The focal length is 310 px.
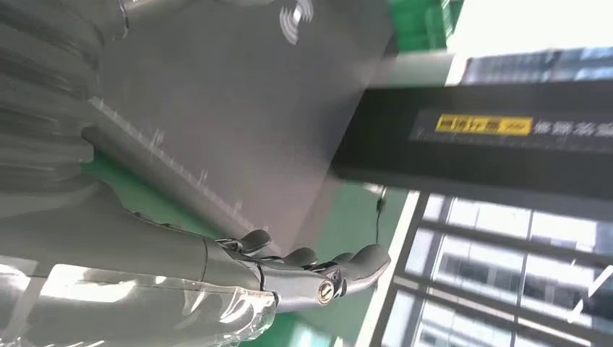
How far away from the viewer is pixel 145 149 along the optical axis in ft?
0.74

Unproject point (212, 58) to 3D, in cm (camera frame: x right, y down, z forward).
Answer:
(-7.7, -9.9, 25.6)

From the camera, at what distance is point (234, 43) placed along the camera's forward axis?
270mm

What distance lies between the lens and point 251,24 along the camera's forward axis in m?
0.28

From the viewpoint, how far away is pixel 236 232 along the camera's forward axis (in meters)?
0.29

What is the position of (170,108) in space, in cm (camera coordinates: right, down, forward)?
(-10.2, -5.2, 23.5)

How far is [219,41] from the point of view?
10.19 inches

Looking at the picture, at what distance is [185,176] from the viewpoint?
0.819 ft

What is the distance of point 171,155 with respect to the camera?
0.24m

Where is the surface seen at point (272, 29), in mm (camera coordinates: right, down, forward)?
(-32, -144, 300)

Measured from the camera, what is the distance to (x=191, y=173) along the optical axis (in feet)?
0.83

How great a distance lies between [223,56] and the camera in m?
0.26
